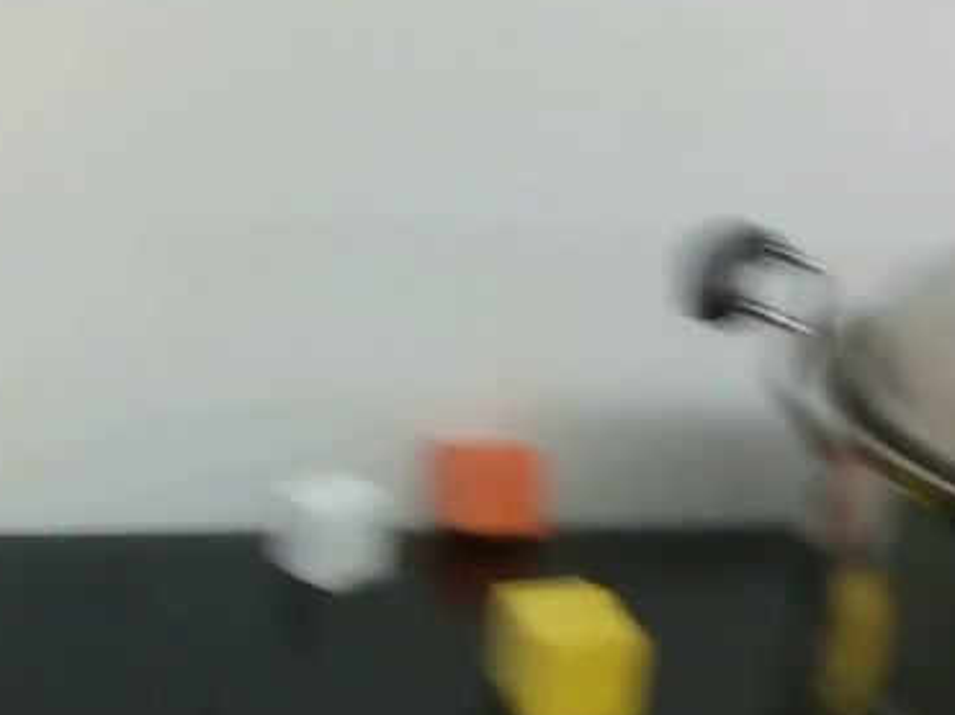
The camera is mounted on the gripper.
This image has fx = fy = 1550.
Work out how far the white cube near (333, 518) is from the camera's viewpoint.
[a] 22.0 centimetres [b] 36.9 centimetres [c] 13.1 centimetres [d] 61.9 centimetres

d

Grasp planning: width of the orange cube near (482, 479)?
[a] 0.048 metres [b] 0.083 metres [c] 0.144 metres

a

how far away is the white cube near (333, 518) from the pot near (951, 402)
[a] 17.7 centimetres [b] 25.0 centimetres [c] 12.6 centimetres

b

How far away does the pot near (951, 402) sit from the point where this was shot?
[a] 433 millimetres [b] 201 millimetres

a

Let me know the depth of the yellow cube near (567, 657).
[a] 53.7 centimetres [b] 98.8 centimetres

a

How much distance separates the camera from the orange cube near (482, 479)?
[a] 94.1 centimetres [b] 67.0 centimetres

b

